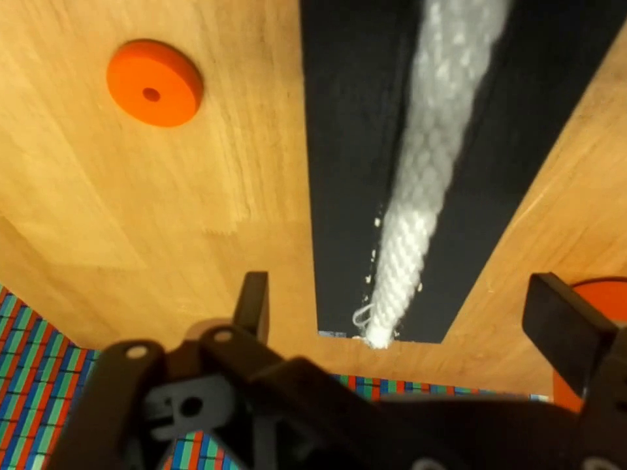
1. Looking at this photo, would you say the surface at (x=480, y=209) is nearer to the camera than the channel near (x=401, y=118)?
nope
